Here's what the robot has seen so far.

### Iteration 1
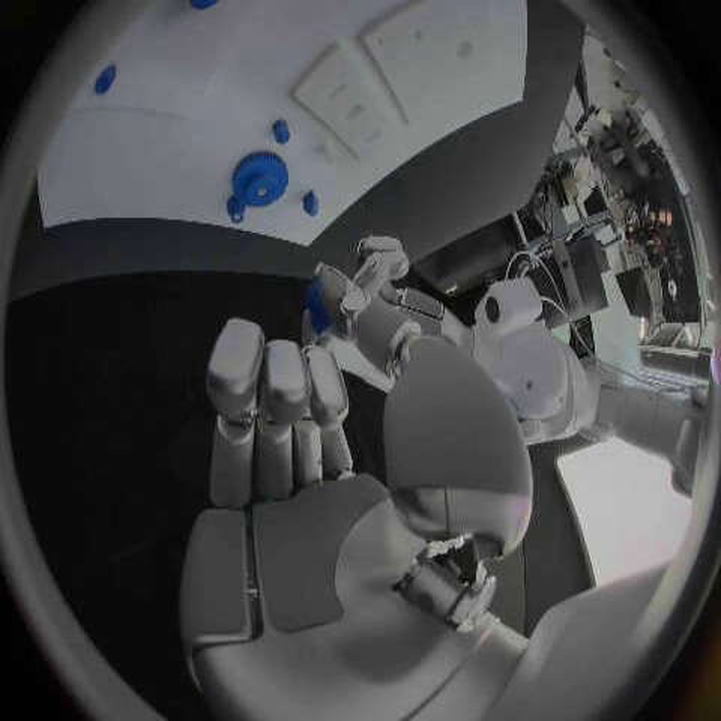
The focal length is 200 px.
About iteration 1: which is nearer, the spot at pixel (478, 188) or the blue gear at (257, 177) blue gear at (257, 177)
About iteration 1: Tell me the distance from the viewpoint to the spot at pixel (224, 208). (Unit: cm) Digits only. 18.8

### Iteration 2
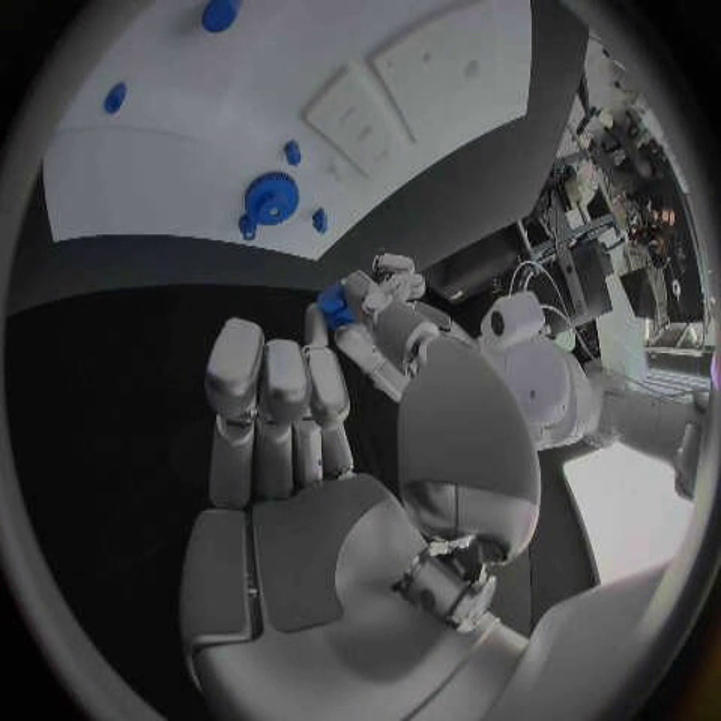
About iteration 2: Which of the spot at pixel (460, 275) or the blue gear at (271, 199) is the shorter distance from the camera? blue gear at (271, 199)
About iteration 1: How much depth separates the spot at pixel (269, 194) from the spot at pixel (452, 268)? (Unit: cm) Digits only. 120.2

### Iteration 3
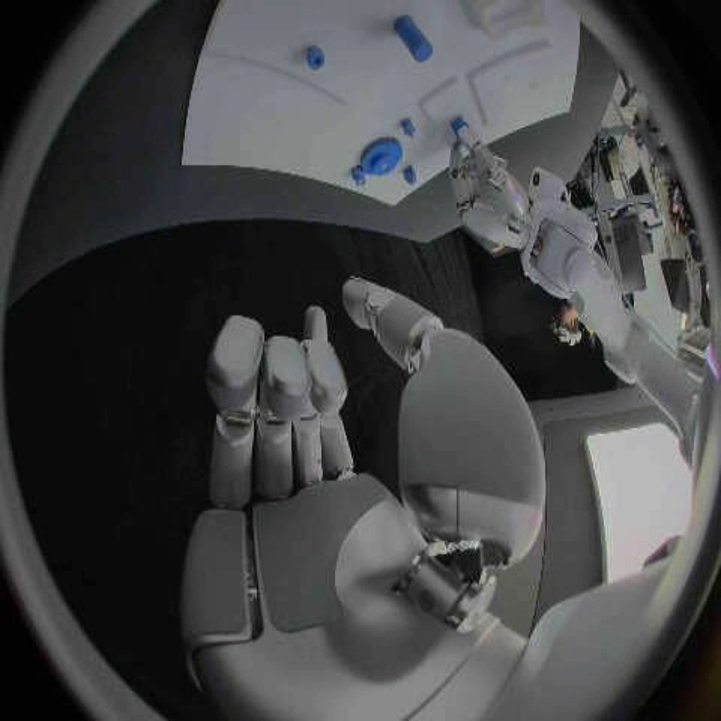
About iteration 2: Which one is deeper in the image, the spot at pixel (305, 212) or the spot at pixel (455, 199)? spot at pixel (455, 199)
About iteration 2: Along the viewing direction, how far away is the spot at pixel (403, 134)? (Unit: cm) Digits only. 16.3
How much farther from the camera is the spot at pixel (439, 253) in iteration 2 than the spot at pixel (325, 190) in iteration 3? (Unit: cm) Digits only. 27.1
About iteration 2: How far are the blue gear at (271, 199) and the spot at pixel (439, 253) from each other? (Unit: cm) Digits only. 53.3
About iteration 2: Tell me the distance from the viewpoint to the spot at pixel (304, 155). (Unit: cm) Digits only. 16.0
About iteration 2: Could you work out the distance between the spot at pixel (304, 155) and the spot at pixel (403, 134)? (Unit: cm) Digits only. 10.7
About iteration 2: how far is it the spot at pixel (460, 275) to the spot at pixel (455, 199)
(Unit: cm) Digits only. 125.0
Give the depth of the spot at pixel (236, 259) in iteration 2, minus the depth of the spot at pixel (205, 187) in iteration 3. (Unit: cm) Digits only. 9.3
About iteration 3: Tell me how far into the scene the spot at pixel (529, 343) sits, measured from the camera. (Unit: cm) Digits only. 207.7
